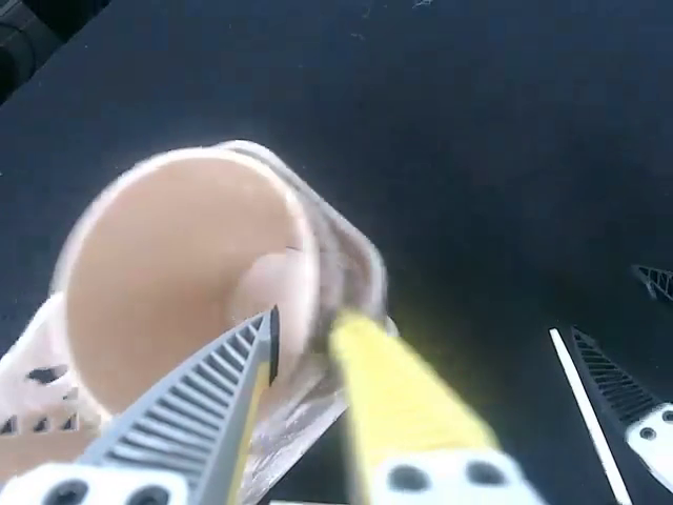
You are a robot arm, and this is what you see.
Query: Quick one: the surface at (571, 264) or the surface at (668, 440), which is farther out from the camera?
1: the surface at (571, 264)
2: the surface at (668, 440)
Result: 1
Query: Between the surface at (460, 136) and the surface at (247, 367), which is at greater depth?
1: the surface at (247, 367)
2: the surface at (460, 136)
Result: 2
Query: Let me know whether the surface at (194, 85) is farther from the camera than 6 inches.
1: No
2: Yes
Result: 2
